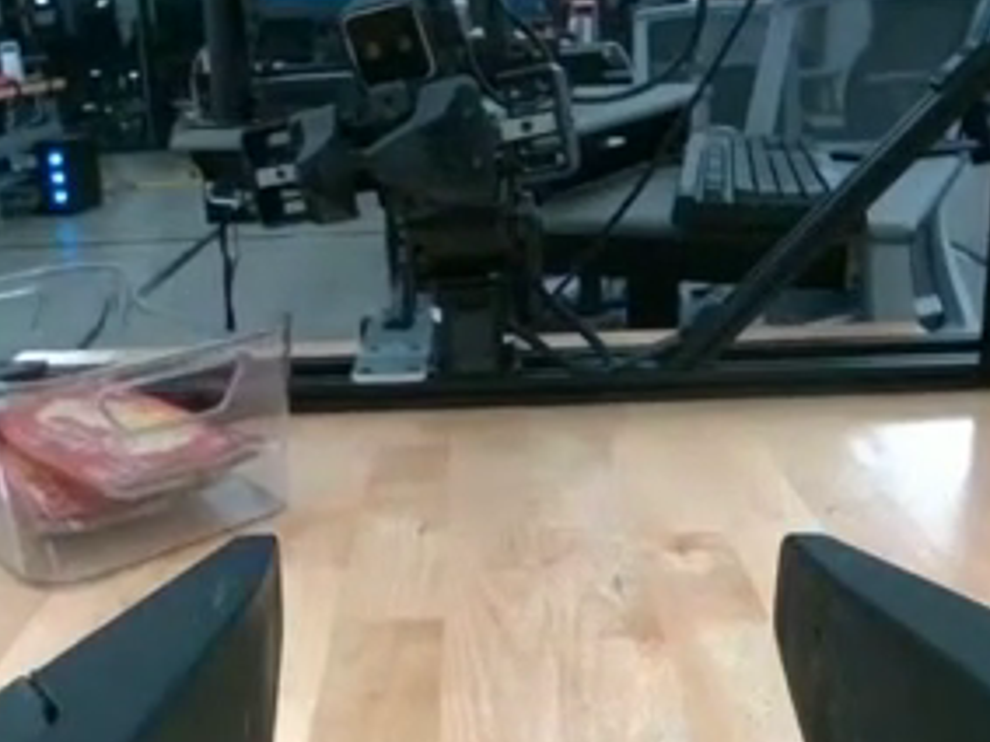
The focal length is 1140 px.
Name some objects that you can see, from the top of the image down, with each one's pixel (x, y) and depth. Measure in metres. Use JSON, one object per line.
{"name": "black keyboard", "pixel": [729, 180], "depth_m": 1.019}
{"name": "red package", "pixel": [54, 502], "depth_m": 0.566}

